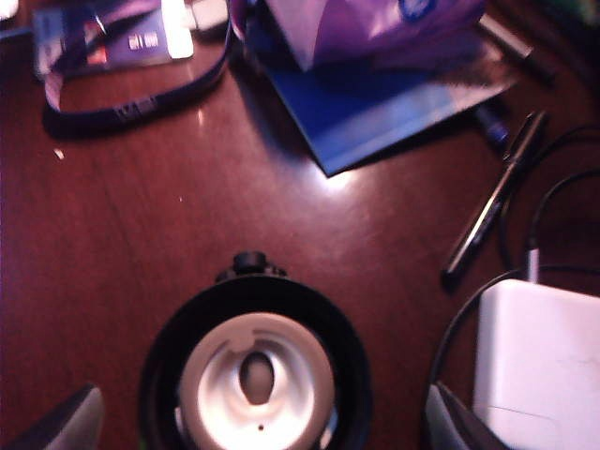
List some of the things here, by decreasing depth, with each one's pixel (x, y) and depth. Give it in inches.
- purple lanyard: [107, 14], 12.1 in
- id card badge: [161, 36], 12.0 in
- black pen: [534, 124], 11.2 in
- blue booklet: [347, 113], 11.0 in
- black cable: [559, 187], 10.4 in
- purple bag: [316, 32], 9.6 in
- white power adapter: [537, 375], 7.7 in

